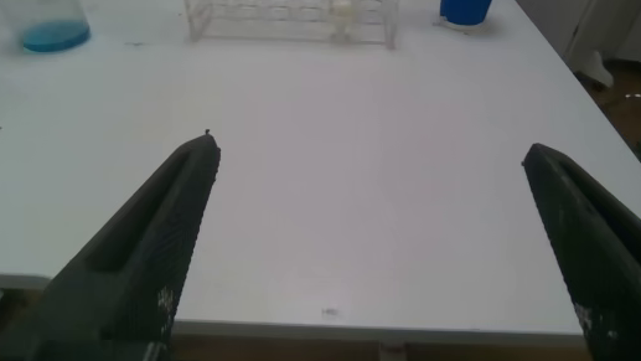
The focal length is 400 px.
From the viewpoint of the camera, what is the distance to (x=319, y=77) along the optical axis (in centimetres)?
41.9

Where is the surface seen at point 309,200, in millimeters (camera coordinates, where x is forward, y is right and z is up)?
(302, -8, -15)

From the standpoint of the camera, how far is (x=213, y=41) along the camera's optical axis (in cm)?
47.1

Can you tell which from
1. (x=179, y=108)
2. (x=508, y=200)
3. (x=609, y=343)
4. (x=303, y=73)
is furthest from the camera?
(x=303, y=73)

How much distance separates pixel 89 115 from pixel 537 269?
0.39 m

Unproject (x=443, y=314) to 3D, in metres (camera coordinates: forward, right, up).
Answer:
(0.238, 0.073, -0.080)

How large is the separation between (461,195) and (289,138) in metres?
0.15

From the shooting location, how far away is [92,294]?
0.07m

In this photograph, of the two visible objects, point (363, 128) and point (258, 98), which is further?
point (258, 98)

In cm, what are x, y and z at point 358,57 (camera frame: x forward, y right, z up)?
(44.8, 4.4, 13.8)

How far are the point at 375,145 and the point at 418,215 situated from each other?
8.1 centimetres

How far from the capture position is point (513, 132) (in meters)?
0.36

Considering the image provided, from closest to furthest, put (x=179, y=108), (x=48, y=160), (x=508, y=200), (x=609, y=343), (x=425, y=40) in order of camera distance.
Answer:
(x=609, y=343) → (x=508, y=200) → (x=48, y=160) → (x=179, y=108) → (x=425, y=40)

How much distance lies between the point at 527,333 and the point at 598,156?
193 millimetres

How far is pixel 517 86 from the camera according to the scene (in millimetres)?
410

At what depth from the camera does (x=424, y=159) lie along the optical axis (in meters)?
0.33

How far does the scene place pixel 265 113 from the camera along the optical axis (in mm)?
376

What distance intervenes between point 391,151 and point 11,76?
0.39 metres

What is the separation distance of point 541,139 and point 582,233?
0.984ft

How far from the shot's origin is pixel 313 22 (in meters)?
0.48

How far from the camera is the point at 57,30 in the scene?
439mm

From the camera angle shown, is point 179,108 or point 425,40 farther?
point 425,40

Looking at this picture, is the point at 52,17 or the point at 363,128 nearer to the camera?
the point at 363,128
